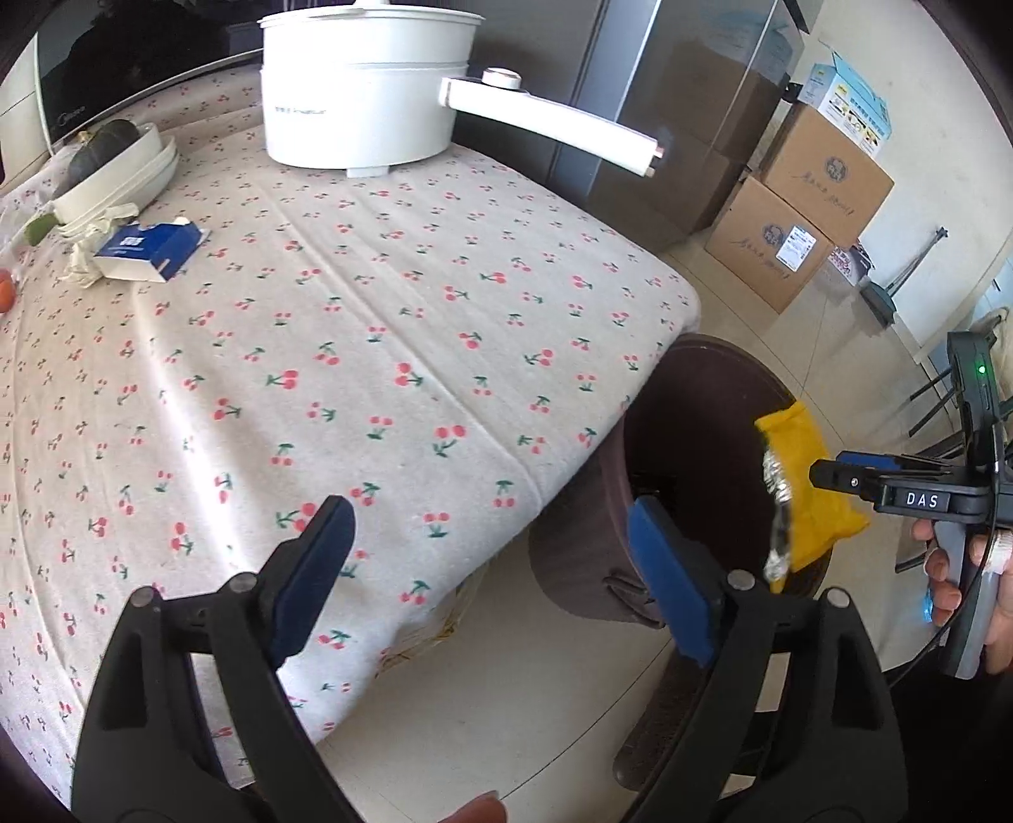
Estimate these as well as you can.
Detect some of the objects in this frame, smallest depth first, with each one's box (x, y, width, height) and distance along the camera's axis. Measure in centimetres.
- brown trash can: [529, 334, 302, 293]; 40.7 cm
- brown cardboard box: [705, 177, 128, 135]; 84.4 cm

